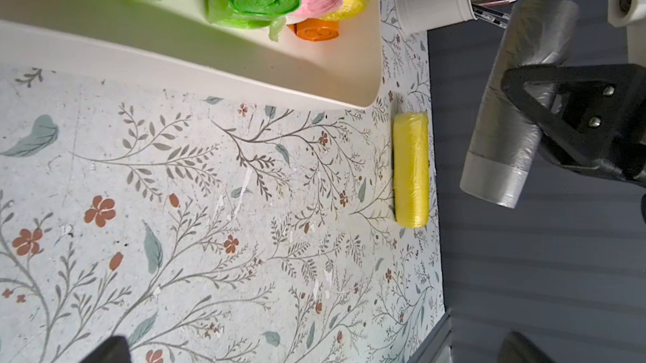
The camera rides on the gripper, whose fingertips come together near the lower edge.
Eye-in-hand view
Does the end effector have to travel left to line up with the roll at x=511, y=110?
Options: No | Yes
No
how far forward along the gripper's pointing direction is the roll at x=511, y=110 relative to the finger tips
Options: 0.09 m | 0.18 m
0.18 m
